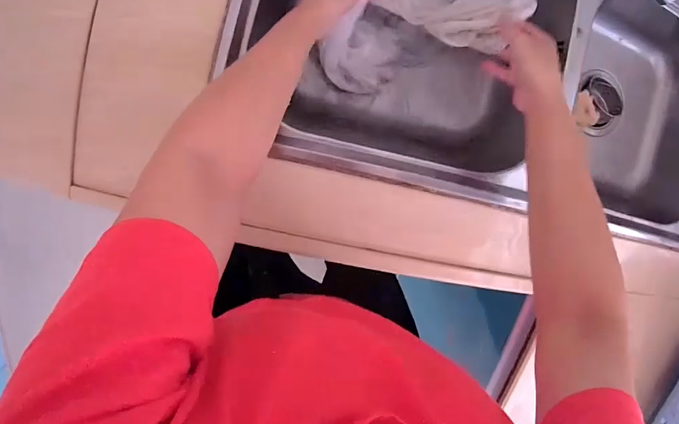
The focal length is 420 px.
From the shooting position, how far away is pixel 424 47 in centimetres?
54.8

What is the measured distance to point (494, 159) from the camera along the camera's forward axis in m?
0.568

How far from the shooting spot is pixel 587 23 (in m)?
0.393

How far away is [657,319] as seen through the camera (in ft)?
1.708

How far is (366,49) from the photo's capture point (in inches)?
20.70

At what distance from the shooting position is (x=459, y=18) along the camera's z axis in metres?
0.483

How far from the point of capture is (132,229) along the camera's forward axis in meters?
0.223

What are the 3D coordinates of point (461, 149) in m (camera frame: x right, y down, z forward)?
(0.171, -0.088, 0.571)

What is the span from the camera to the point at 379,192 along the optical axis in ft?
1.417

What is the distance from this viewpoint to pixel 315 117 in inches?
22.19

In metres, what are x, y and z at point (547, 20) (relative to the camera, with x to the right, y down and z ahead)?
(0.296, -0.276, 0.506)
